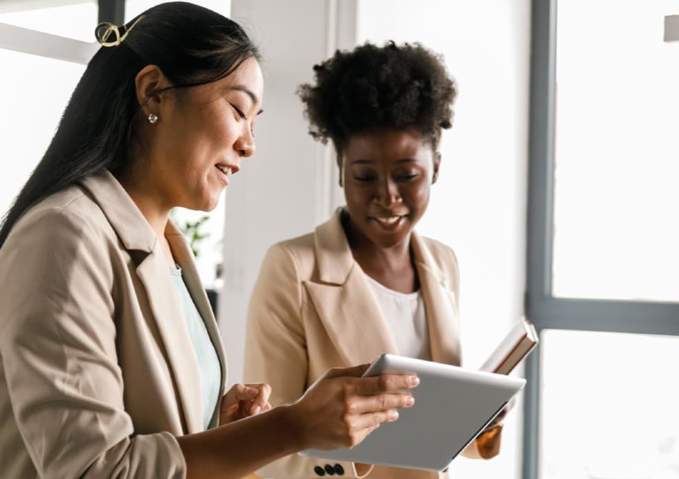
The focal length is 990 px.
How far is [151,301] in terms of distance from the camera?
50.6 inches

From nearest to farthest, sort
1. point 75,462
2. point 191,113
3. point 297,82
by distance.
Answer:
point 75,462 → point 191,113 → point 297,82

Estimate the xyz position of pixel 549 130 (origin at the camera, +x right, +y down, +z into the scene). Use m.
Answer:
(0.91, -0.47, 4.28)

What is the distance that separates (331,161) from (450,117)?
89 cm

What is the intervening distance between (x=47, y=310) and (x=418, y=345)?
1.29m

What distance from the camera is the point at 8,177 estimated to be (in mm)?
4587

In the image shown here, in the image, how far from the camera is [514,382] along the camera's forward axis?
165 centimetres

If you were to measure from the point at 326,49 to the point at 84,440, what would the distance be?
7.43 feet

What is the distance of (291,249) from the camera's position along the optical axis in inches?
89.1

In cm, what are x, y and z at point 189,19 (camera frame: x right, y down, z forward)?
(-21, -31, 139)

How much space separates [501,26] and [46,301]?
126 inches

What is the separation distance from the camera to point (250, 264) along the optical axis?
3427mm

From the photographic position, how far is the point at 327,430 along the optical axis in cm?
127

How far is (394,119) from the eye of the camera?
89.8 inches

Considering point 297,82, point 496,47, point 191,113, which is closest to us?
point 191,113

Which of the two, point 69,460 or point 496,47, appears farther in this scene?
point 496,47

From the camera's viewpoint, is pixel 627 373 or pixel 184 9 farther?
pixel 627 373

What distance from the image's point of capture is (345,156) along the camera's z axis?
92.3 inches

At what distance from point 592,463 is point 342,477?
230 cm

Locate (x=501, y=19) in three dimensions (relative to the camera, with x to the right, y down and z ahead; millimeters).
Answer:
(662, -904, 4036)

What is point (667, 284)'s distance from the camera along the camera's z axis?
4.03m

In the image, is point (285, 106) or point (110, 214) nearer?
point (110, 214)

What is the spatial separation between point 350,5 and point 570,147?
1.50 meters
